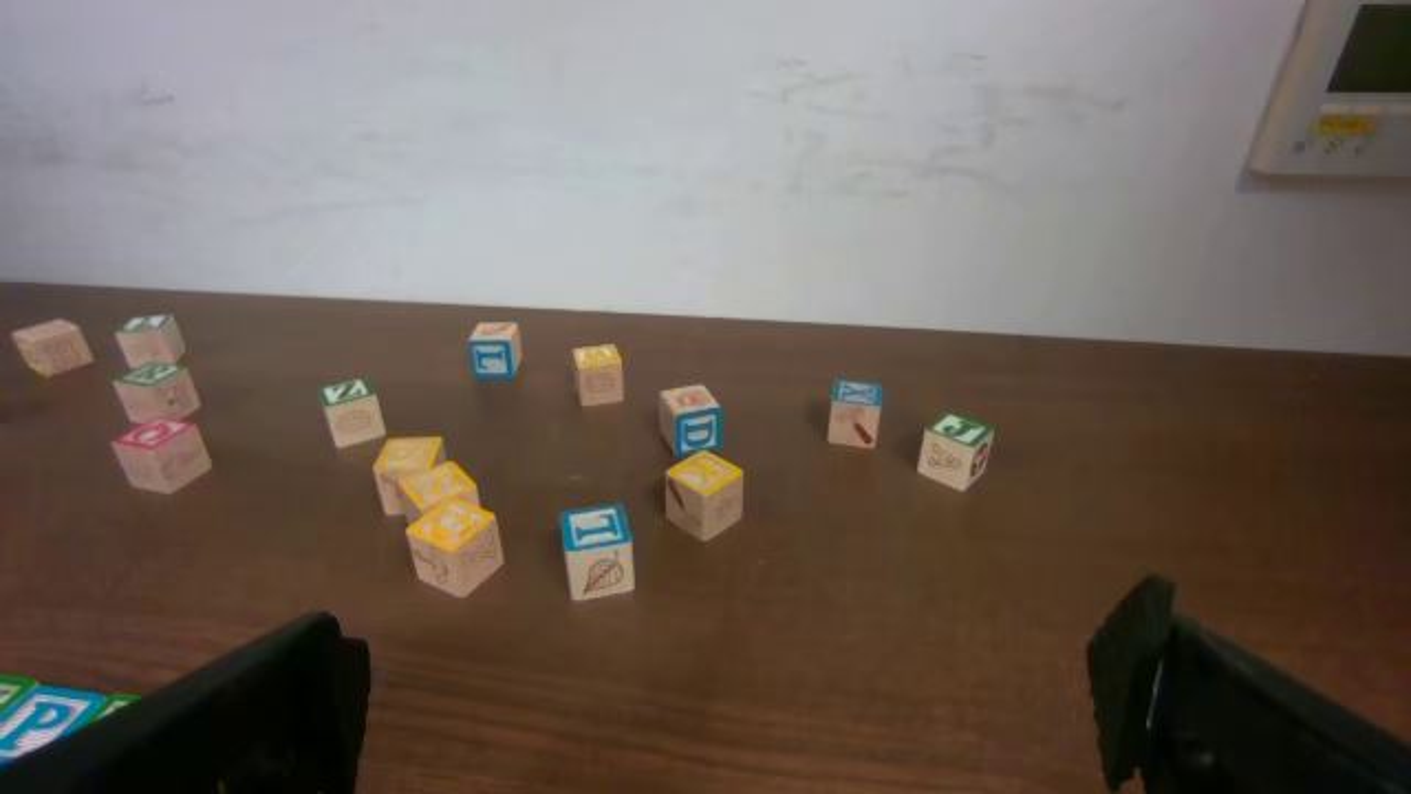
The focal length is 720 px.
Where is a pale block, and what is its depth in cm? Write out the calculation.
Location: (596, 528)
Opposite edges: (593, 509), (604, 594)
Apparent size = √((604 - 593)² + (594 - 509)²) = 86 px
True size ≈ 4.0 cm
Depth = focal length · true size / apparent size = 720 · 4.0 / 86 = 33.5 cm
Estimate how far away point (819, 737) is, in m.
0.273
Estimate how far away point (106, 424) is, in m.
0.472
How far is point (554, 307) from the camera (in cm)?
64.8
